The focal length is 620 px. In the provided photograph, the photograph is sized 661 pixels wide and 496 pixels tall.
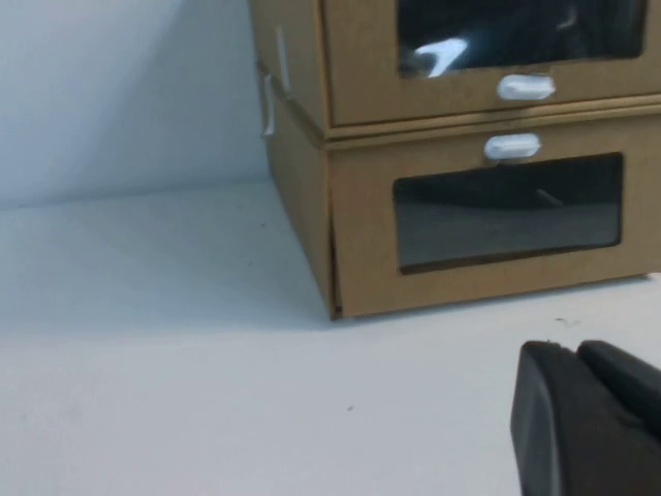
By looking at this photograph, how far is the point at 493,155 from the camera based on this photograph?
42.2 centimetres

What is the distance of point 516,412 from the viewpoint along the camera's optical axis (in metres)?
0.12

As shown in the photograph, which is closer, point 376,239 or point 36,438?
point 36,438

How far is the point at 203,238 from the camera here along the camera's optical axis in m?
0.60

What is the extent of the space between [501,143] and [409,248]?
0.10 metres

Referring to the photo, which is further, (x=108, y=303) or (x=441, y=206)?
(x=108, y=303)

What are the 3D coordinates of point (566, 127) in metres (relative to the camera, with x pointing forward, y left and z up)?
(0.429, -0.165, 0.088)

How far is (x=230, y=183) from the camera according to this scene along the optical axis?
721 mm

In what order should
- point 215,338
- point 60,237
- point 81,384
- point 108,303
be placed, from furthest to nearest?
point 60,237 > point 108,303 > point 215,338 > point 81,384

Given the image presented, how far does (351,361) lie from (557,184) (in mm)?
195

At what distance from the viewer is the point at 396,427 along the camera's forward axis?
1.199 ft

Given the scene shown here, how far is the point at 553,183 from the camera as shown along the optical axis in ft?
1.48

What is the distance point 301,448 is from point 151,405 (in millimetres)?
102

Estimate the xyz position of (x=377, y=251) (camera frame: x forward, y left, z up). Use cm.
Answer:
(44.0, -3.8, 0.3)

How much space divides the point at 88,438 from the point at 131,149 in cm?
39.6

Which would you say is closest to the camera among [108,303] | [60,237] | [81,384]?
[81,384]

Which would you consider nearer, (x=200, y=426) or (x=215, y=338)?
(x=200, y=426)

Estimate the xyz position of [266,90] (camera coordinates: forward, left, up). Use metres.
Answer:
(0.609, 0.055, 0.161)

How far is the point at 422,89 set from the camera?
0.39 meters

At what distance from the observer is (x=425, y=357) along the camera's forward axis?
1.391ft

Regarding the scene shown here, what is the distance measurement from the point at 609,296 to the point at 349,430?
0.25 m

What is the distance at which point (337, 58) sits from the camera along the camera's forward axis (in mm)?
375

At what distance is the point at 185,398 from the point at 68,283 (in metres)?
0.20
